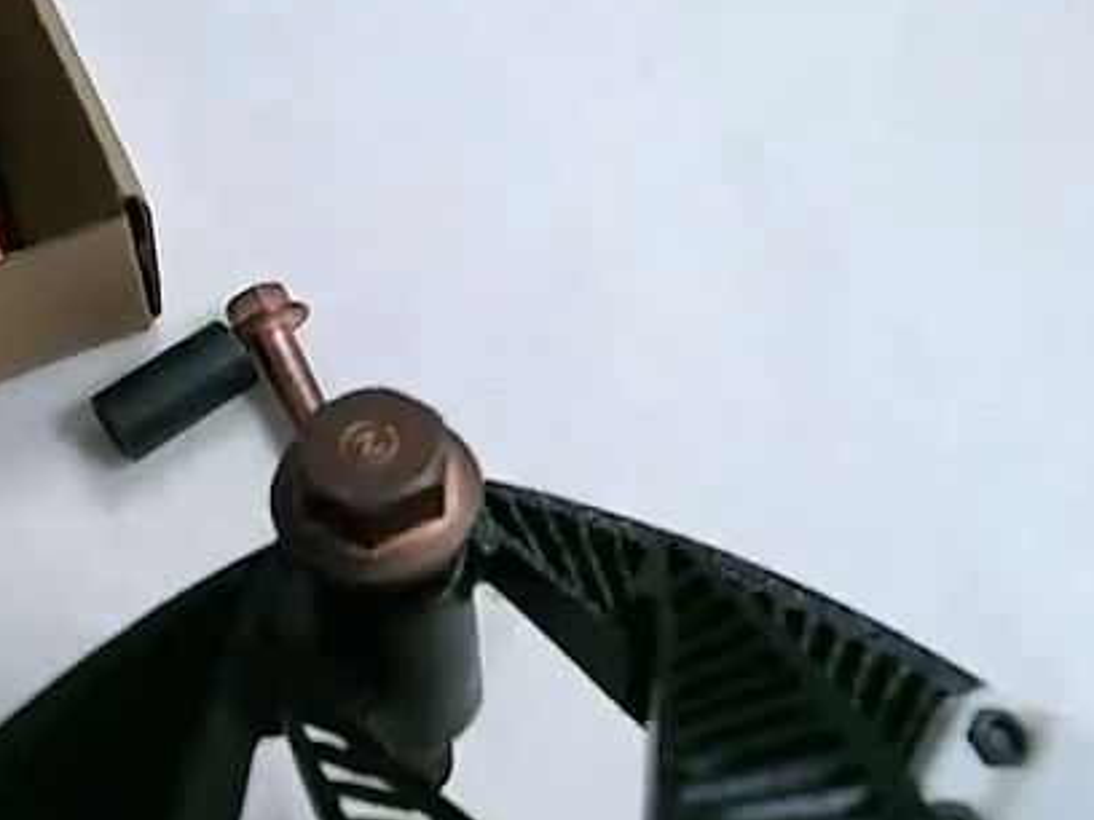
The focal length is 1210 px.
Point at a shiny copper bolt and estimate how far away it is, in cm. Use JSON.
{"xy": [382, 486], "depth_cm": 12.1}
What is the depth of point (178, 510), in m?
0.27
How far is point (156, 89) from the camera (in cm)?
32.2
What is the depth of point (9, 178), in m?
0.30
